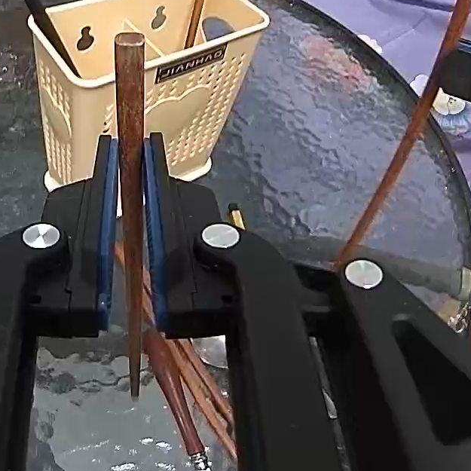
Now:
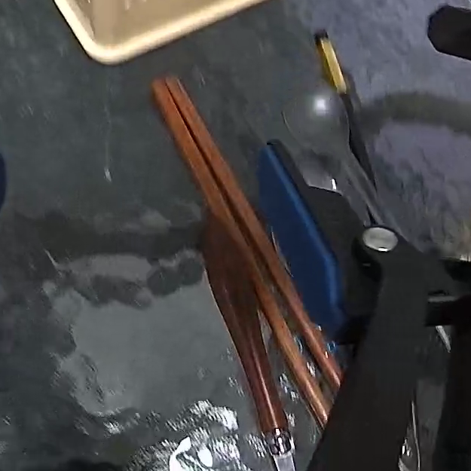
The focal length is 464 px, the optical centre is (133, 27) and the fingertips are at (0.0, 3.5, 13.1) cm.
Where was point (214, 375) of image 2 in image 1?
[154, 439]
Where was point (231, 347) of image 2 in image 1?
[165, 406]
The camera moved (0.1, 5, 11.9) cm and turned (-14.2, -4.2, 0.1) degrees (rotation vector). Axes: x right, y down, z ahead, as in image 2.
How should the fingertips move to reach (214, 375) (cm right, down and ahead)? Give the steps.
Match in image 1: (154, 439)
Lens distortion: too large to triangulate
Estimated depth: about 13.9 cm
Right of the camera: about 3.1 cm
Down from the camera: about 13.4 cm
From the fingertips = (right, down, depth) - fingertips = (3.1, 13.4, 13.9) - (0.0, 3.5, 13.1) = (3.1, 9.9, 0.8) cm
Between the fingers? no
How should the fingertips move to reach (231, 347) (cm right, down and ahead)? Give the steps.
Match in image 1: (165, 406)
Lens distortion: too large to triangulate
Estimated depth: about 14.7 cm
Right of the camera: about 3.9 cm
Down from the camera: about 12.5 cm
From the fingertips = (right, down, depth) - fingertips = (3.9, 12.5, 14.7) - (0.0, 3.5, 13.1) = (3.9, 9.0, 1.6) cm
Between the fingers? no
